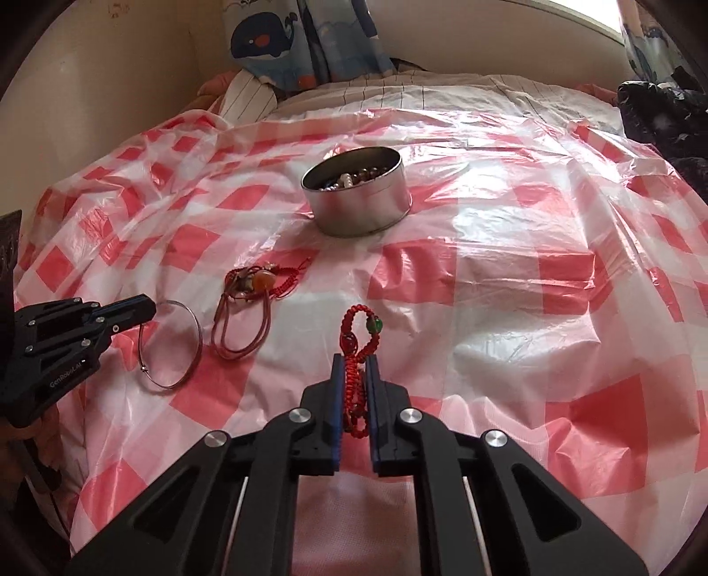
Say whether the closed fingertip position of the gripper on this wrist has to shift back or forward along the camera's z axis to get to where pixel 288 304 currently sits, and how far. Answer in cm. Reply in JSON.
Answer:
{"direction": "forward", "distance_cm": 5.2}

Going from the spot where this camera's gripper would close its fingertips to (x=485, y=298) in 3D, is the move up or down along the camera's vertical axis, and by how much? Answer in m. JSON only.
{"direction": "up", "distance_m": 0.036}

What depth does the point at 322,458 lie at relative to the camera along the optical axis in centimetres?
6.4

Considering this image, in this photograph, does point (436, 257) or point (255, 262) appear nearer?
point (436, 257)

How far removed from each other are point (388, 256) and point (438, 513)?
0.550ft

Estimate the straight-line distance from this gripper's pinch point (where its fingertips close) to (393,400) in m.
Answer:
0.042

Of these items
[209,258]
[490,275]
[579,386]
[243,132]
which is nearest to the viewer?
[579,386]

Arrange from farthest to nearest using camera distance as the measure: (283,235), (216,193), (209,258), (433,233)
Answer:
(216,193), (283,235), (209,258), (433,233)

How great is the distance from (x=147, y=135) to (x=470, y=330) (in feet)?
2.401

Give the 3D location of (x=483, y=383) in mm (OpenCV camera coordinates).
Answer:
(65, 44, 123)

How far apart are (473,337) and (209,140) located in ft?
2.186

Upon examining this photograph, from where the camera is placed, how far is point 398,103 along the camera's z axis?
52.9cm

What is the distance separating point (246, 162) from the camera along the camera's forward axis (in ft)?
1.248

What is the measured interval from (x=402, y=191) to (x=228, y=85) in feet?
2.672

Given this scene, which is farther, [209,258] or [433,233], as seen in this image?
[209,258]

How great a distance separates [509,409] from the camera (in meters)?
0.111

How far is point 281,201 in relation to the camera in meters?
0.292

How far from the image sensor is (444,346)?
0.142 meters

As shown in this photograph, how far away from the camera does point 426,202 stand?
0.766 feet

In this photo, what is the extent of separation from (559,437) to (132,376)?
288mm

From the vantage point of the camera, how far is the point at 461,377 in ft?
0.424

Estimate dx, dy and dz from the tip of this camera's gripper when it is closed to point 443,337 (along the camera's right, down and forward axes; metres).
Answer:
(0.048, -0.014, 0.015)

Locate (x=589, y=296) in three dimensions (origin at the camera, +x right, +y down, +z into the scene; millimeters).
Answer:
(148, 0, 125)

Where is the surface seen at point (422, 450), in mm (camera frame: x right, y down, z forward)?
(18, 41, 64)

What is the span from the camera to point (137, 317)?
0.495 feet

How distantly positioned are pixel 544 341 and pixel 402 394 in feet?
0.307
